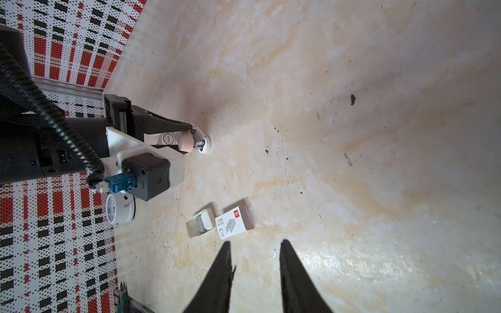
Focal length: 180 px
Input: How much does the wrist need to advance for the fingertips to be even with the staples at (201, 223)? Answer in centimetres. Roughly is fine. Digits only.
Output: 15
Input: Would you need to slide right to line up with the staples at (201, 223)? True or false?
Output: False.
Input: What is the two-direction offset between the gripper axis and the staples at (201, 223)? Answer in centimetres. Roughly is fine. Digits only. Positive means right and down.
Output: [-9, 15]
